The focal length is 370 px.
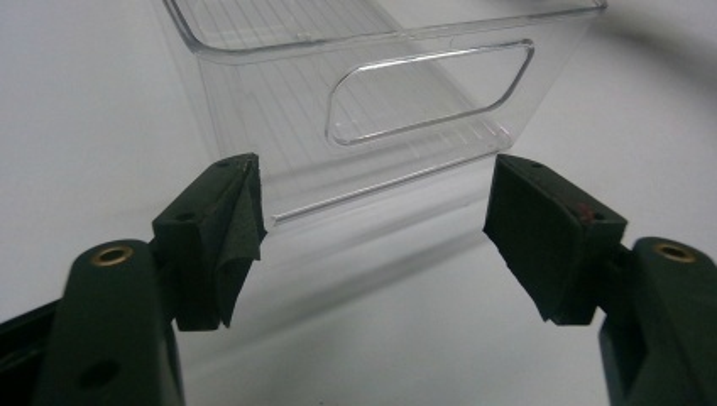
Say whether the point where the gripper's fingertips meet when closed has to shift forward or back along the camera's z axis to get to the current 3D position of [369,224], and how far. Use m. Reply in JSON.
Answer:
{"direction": "forward", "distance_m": 0.055}

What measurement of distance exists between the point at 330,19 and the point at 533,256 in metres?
0.233

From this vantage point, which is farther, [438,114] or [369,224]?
[438,114]

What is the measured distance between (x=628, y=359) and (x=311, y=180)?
0.132m

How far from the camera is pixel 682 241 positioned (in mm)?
184

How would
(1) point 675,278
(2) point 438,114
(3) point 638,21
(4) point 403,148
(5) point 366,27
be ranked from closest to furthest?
(1) point 675,278 < (4) point 403,148 < (2) point 438,114 < (5) point 366,27 < (3) point 638,21

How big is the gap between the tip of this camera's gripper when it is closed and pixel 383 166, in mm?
76

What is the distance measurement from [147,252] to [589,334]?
15.7 centimetres

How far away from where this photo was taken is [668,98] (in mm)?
267

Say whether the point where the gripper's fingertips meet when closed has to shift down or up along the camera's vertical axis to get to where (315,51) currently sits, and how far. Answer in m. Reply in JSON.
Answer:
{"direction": "up", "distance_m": 0.035}

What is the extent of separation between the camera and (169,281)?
7.3 centimetres

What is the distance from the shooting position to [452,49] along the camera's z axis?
0.120m

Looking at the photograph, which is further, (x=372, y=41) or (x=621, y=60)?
(x=621, y=60)

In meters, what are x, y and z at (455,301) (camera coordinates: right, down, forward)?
(0.038, 0.039, 0.146)

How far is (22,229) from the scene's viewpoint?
0.137 metres

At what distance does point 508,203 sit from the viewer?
9.9cm

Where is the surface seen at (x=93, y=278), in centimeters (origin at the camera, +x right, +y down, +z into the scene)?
(-4.7, 1.3, 6.5)

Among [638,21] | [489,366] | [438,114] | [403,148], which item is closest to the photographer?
[489,366]

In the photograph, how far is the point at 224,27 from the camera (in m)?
0.235

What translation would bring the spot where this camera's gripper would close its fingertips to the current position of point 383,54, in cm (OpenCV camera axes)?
(0.2, -3.9, 0.0)

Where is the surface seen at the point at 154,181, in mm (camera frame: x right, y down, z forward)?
(-89, -9, 159)

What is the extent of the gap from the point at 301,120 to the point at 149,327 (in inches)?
5.94

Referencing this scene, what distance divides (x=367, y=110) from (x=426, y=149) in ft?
0.134

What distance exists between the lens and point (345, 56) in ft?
0.338

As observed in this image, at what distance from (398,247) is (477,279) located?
0.117 feet

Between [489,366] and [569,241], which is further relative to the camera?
[489,366]

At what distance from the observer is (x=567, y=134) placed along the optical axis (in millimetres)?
223
